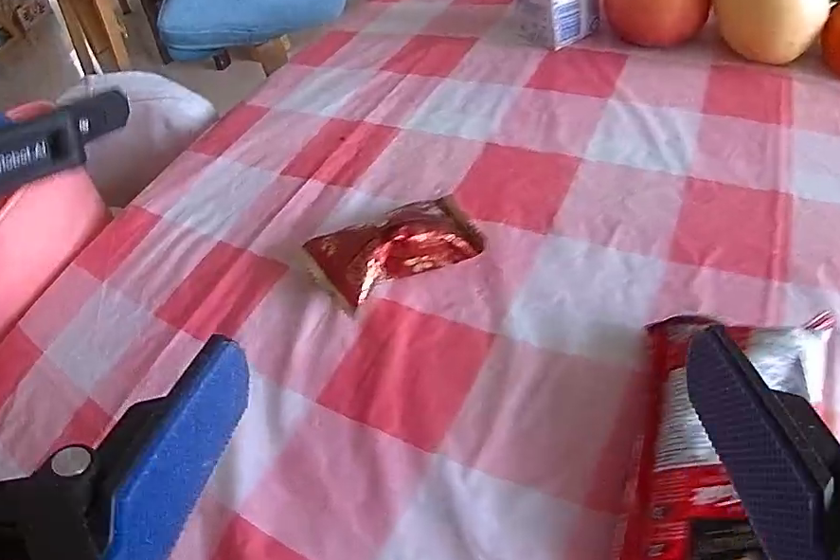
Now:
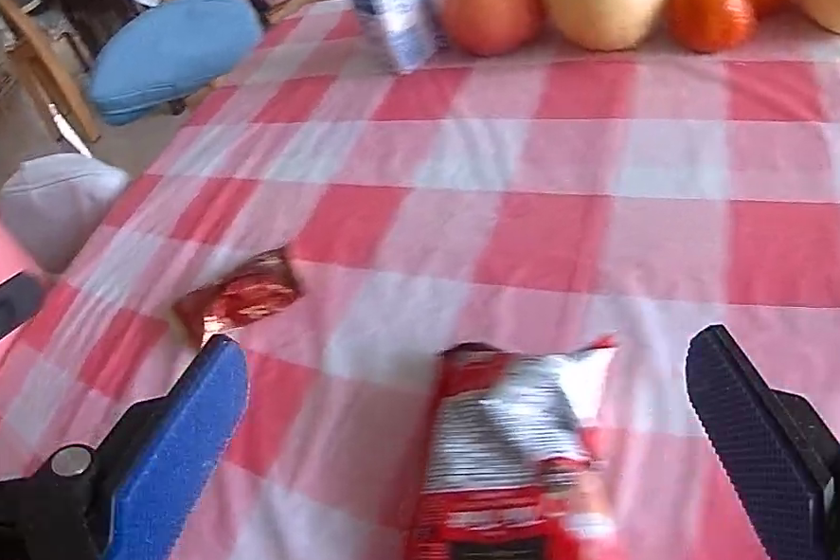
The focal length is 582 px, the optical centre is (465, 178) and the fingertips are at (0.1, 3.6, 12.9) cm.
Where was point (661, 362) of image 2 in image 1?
out of view
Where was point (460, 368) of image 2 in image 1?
[678, 340]
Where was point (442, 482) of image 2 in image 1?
[683, 456]
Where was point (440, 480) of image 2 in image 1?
[680, 454]
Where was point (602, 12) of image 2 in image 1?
[774, 24]
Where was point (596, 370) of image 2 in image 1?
[820, 350]
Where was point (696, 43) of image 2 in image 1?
out of view
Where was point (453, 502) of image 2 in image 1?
[697, 477]
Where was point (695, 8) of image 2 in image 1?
out of view
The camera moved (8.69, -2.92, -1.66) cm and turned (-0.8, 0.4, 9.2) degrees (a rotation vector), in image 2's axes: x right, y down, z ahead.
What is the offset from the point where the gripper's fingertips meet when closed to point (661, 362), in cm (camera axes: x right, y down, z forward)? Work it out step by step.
Same point in image 1: out of view, so can't triangulate
Depth ≈ 20.3 cm
Right of the camera ≈ 7.4 cm
Down from the camera ≈ 6.9 cm
From the fingertips = (right, down, depth) − fingertips = (7.4, 6.9, 20.3) − (0.1, 3.6, 12.9) = (7.3, 3.3, 7.4) cm
Between the fingers? no
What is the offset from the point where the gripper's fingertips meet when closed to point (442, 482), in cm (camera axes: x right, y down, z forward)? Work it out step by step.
Same point in image 1: (683, 456)
Lens distortion: too large to triangulate
Depth ≈ 17.5 cm
Right of the camera ≈ -0.8 cm
Down from the camera ≈ 10.2 cm
From the fingertips = (right, down, depth) − fingertips = (-0.8, 10.2, 17.5) − (0.1, 3.6, 12.9) = (-0.9, 6.6, 4.6) cm
Between the fingers? no
